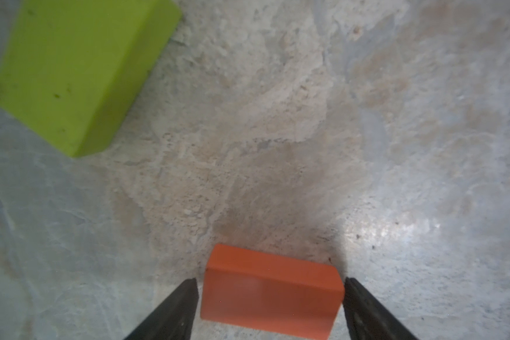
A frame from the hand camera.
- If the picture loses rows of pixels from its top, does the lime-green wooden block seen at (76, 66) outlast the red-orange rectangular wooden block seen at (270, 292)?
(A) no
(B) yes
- A
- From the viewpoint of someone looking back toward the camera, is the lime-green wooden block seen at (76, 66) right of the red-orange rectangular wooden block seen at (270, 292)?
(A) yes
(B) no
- A
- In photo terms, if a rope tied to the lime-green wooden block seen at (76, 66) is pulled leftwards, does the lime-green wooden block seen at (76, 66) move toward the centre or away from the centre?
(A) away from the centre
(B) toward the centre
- A
